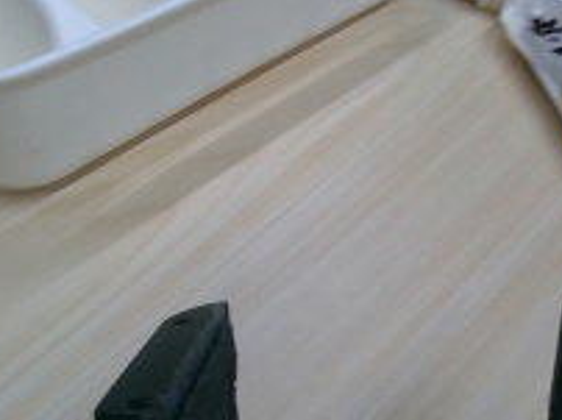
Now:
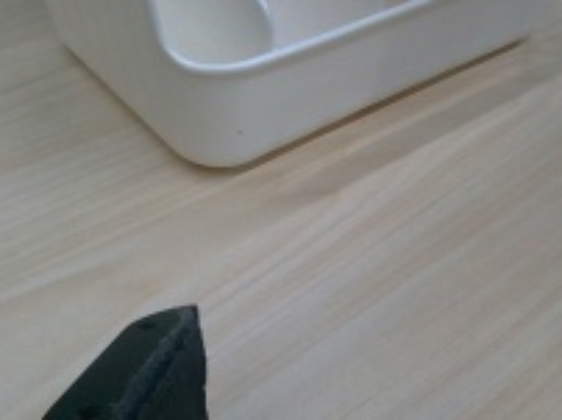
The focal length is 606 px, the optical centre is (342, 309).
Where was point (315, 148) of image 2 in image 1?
[148, 151]
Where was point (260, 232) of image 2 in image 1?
[79, 267]
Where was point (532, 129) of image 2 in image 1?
[403, 106]
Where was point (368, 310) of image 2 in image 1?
hidden
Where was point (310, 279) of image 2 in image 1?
[141, 322]
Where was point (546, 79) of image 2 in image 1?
[419, 43]
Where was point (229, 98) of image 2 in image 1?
[7, 112]
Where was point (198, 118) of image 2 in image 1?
out of view
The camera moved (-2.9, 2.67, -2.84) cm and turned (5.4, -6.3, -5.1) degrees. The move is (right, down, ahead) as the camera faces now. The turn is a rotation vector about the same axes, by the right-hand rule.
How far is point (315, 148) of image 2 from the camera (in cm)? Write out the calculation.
In image 1: (148, 151)
Lens distortion: small
Corrected for the turn = (148, 151) rotated by (-5.4, 6.3, 5.1) degrees = (234, 201)
Shift in x = 234 − 315 = -81 px
Pixels from centre = 234 − 342 = -108 px
Depth = (focal length × move right − pixels from centre × move ahead) ÷ shift = (606 × (-2.9) − (-108) × (-2.84)) ÷ (-81) = (-1757.4 − 306.72) ÷ (-81) = -2064.12 ÷ (-81) = 25.5 cm
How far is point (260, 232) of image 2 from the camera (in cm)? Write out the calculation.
In image 1: (79, 267)
Lens distortion: small
Corrected for the turn = (79, 267) rotated by (-5.4, 6.3, 5.1) degrees = (158, 305)
Shift in x = 158 − 260 = -102 px
Pixels from centre = 158 − 342 = -184 px
Depth = (focal length × move right − pixels from centre × move ahead) ÷ shift = (606 × (-2.9) − (-184) × (-2.84)) ÷ (-102) = (-1757.4 − 522.56) ÷ (-102) = -2279.96 ÷ (-102) = 22.4 cm
